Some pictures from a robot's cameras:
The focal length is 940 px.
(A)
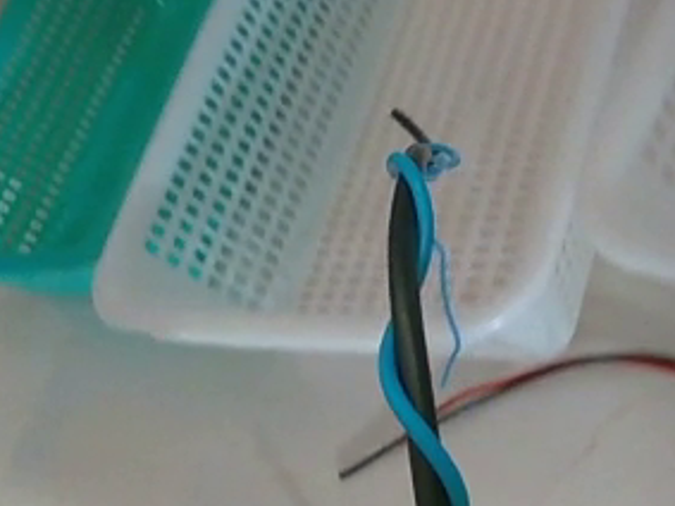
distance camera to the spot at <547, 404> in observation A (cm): 42.4
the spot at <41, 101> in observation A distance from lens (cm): 76.3
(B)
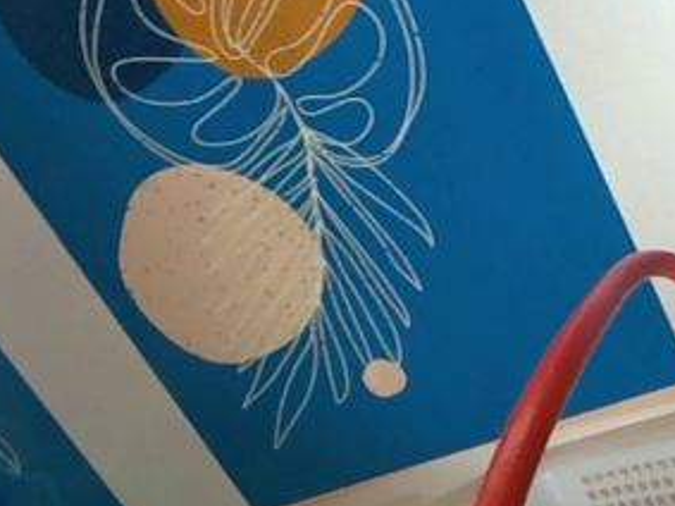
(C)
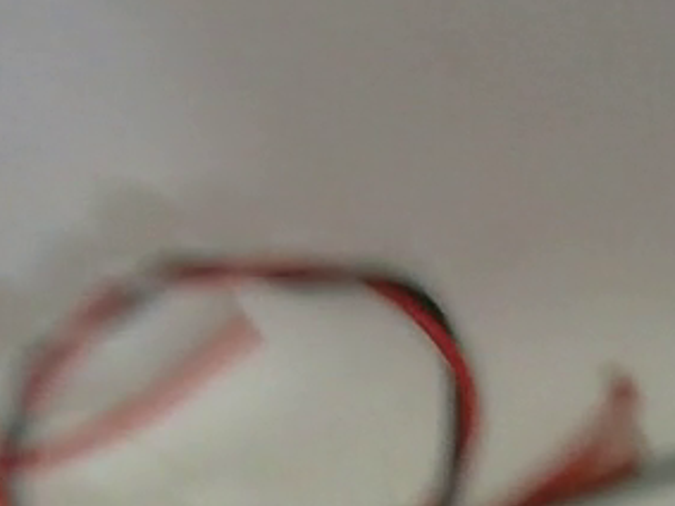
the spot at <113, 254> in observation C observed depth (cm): 24.5
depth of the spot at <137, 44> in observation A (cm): 81.8
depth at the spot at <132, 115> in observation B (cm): 71.6
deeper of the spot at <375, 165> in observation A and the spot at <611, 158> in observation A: spot at <375, 165> in observation A
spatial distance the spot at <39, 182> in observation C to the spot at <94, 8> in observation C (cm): 4.7
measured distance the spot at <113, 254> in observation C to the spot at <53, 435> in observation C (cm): 5.0
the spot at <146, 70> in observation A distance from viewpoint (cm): 80.0
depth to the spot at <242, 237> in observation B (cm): 73.6
